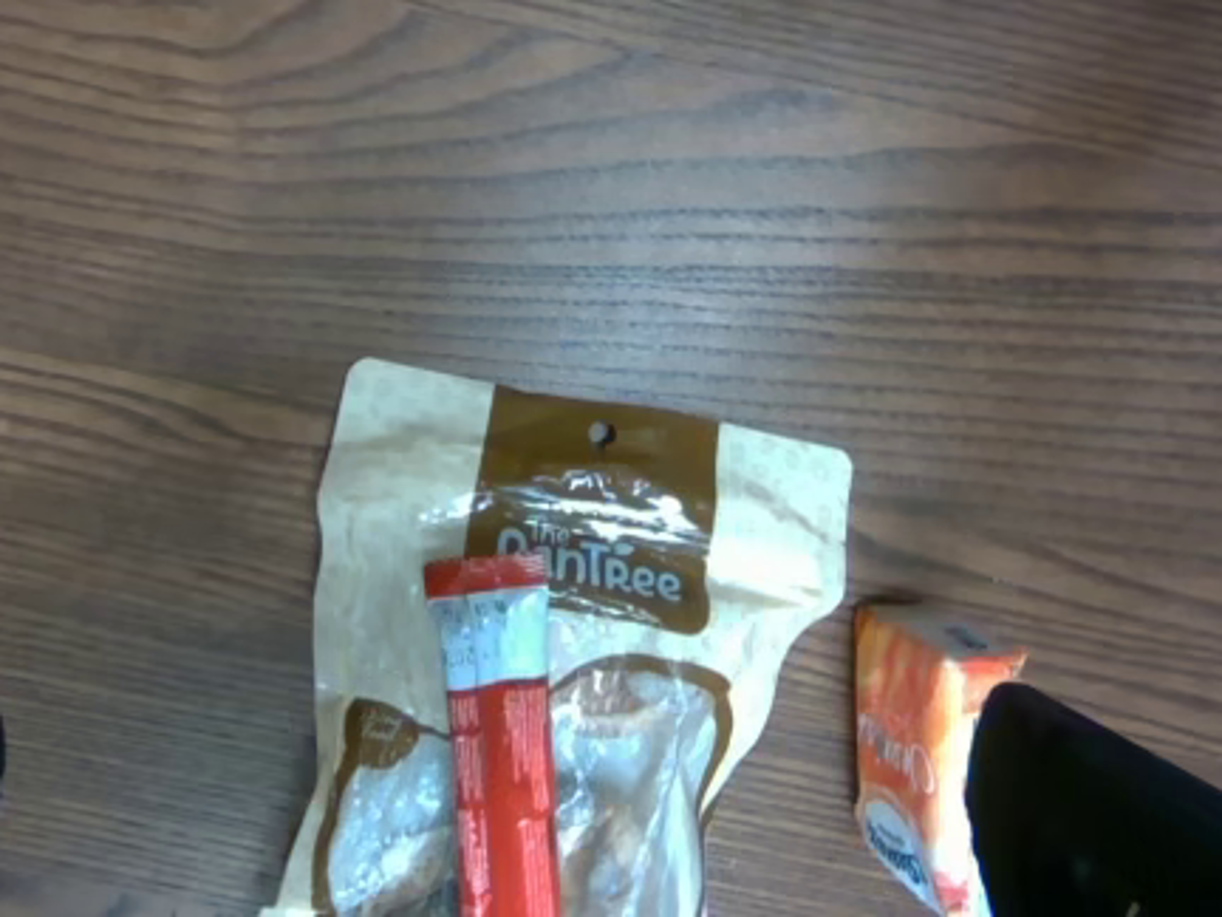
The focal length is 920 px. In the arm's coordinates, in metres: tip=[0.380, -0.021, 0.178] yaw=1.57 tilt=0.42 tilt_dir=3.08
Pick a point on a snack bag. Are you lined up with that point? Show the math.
Snack bag: at (674, 510)
Spot straight below the gripper: (455, 509)
Offset right in the picture ≈ 0.063 m
Offset up in the picture ≈ -0.001 m
Picture right, in the arm's axes = (cos(yaw), sin(yaw)) = (cos(1.57), sin(1.57)) = (0.001, 1.000)
Picture up, in the arm's axes = (-sin(yaw), cos(yaw)) = (-1.000, 0.001)
Move = offset right × picture right + offset up × picture up = 0.063 × (0.001, 1.000) + (-0.001) × (-1.000, 0.001) = (0.001, 0.063) m
Goal = tip + move = (0.380, -0.021) + (0.001, 0.063) = (0.381, 0.042) m
Length of the move = √(0.001² + 0.063²) = 0.063 m
Lined up (within 0.02 m)? 0.063 ≥ 0.02, so no
